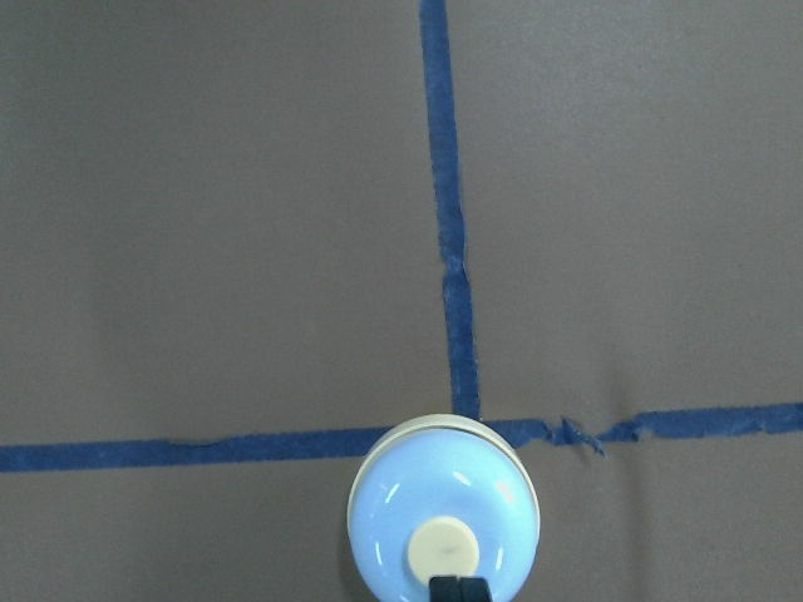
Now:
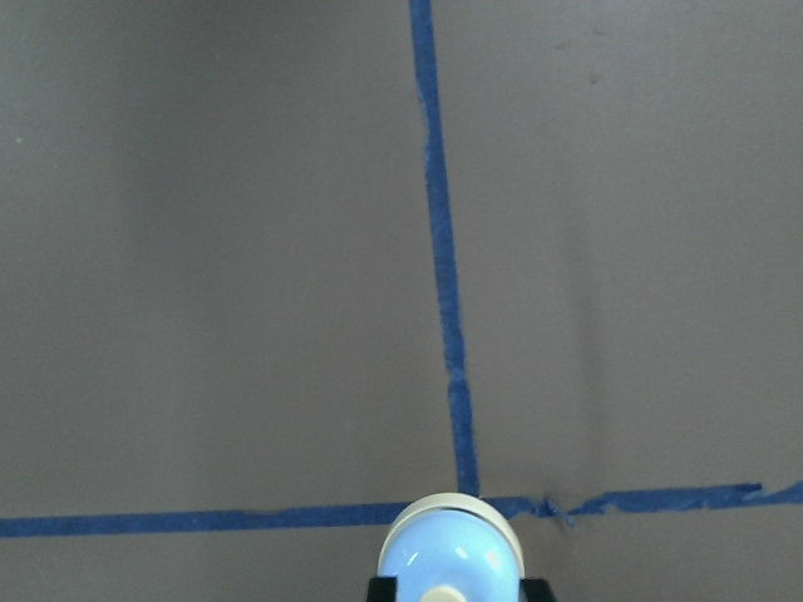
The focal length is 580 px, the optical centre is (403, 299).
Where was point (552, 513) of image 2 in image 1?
[572, 440]
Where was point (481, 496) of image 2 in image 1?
[482, 418]
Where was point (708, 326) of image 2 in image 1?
[766, 206]
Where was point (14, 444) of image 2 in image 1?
out of view
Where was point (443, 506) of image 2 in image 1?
[436, 425]
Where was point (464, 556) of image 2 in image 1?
[467, 482]
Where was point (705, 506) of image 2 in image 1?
[763, 429]
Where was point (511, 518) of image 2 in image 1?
[519, 448]
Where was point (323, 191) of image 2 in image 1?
[289, 31]
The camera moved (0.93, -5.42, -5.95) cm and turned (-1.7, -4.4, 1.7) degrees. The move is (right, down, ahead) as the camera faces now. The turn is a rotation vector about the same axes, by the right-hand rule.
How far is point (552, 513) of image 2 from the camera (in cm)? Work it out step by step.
Match in image 1: (572, 440)
Lens distortion: small
With the camera's turn undone = (572, 440) rotated by (1.7, 4.4, -1.7) degrees = (624, 419)
Parallax in y = 419 - 513 = -94 px
Pixels from centre = 419 - 299 = 120 px
Depth = (focal length * move down - pixels from centre * move ahead) / parallax = (580 * (-5.42) - 120 * (-5.95)) / (-94) = (-3143.6 - (-714)) / (-94) = -2429.6 / (-94) = 25.8 cm
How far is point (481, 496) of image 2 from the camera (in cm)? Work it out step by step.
Match in image 1: (482, 418)
Lens distortion: small
With the camera's turn undone = (482, 418) rotated by (1.7, 4.4, -1.7) degrees = (531, 399)
Parallax in y = 399 - 496 = -97 px
Pixels from centre = 399 - 299 = 100 px
Depth = (focal length * move down - pixels from centre * move ahead) / parallax = (580 * (-5.42) - 100 * (-5.95)) / (-97) = (-3143.6 - (-595)) / (-97) = -2548.6 / (-97) = 26.3 cm
